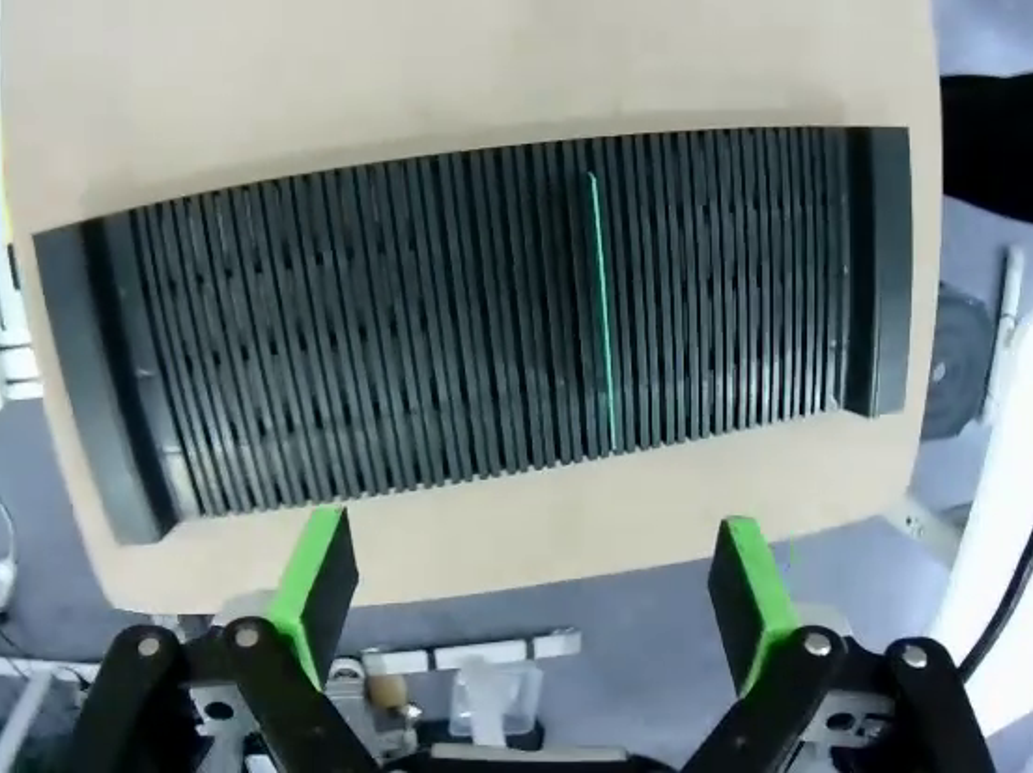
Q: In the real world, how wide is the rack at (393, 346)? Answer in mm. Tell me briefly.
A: The breadth of the rack at (393, 346) is about 175 mm.
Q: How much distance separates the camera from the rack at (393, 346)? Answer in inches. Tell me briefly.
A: The rack at (393, 346) is at a depth of 13.5 in.
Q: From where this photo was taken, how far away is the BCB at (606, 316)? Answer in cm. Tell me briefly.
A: The BCB at (606, 316) has a depth from the camera of 35.2 cm.
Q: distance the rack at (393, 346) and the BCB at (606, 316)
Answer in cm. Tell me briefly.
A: The Euclidean distance from the rack at (393, 346) to the BCB at (606, 316) measures 11.3 cm.
